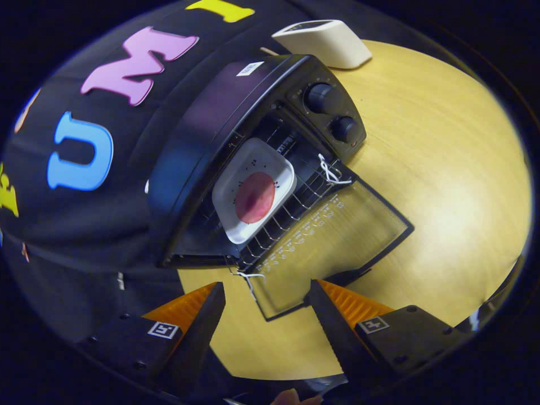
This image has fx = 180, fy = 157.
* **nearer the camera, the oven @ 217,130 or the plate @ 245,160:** the oven
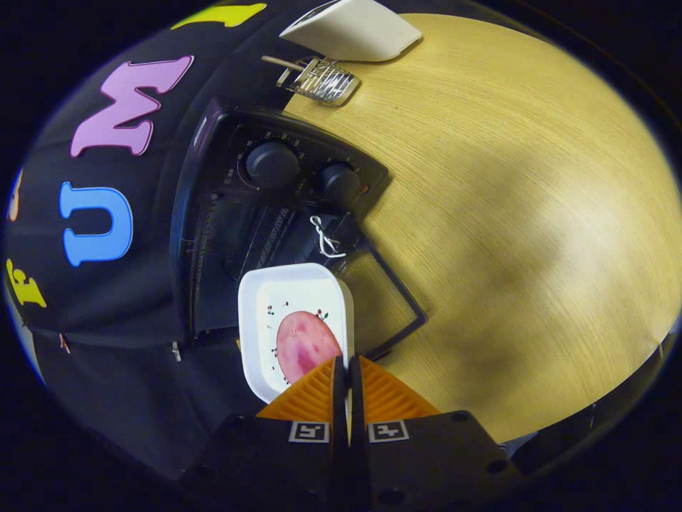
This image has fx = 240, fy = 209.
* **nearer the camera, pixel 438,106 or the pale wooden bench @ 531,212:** the pale wooden bench @ 531,212
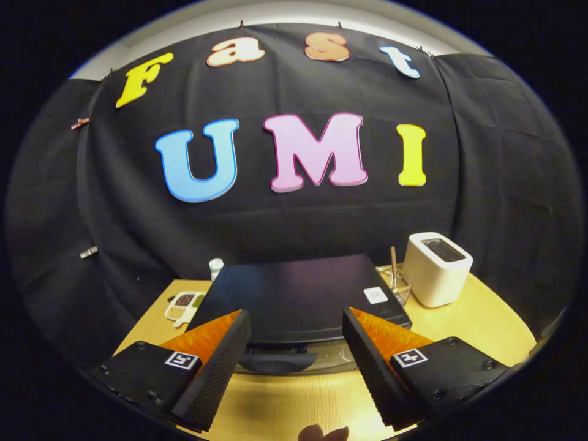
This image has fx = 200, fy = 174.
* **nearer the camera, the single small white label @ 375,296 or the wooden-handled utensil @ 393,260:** the single small white label
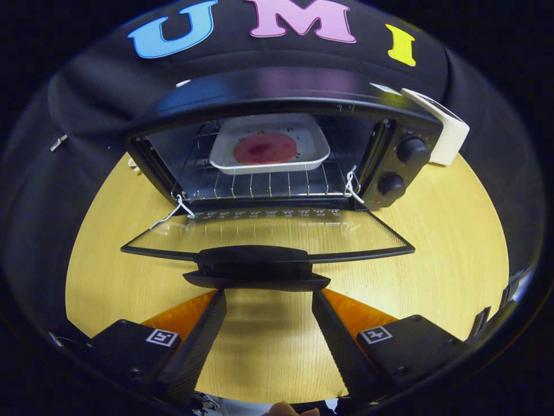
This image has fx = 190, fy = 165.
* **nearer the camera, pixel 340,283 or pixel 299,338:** pixel 299,338
